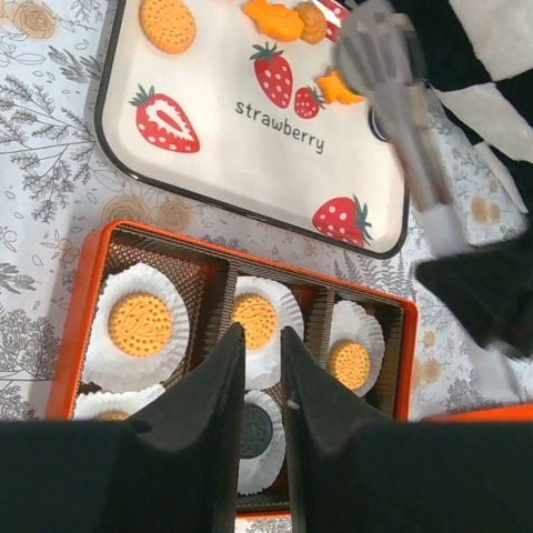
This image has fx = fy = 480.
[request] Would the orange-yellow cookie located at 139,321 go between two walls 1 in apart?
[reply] nope
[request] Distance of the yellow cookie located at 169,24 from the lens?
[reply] It's about 40.2 cm away.
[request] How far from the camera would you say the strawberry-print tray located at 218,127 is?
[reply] Depth: 43.0 cm.
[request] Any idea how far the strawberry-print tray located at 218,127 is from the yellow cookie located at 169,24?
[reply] roughly 9.2 cm
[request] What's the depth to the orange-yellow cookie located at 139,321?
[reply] It's 36.6 cm away.
